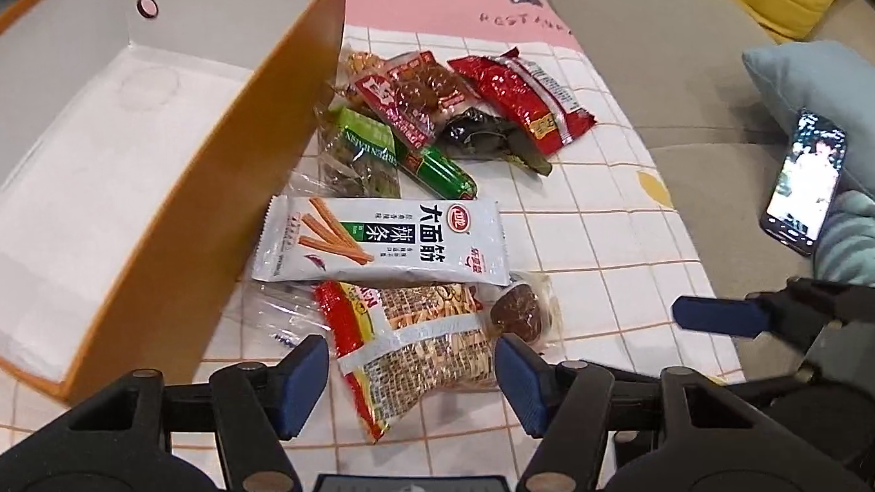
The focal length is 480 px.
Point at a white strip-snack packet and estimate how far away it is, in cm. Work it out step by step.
Pixel: (383, 242)
Endpoints: (260, 240), (505, 245)
Span in the image = √((505 − 260)² + (245 − 240)²) = 245 px
Physical span ≈ 13.7 cm
Distance from the camera = focal length × physical span / span in the image = 480 × 13.7 / 245 = 26.8 cm
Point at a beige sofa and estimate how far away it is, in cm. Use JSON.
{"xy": [635, 13], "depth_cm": 60.1}
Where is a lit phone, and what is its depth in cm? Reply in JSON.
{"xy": [806, 180], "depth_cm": 38.6}
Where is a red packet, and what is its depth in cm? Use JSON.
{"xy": [529, 100], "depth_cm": 38.1}
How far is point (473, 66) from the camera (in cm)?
40.2
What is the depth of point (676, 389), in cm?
8.4
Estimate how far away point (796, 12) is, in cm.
67.8
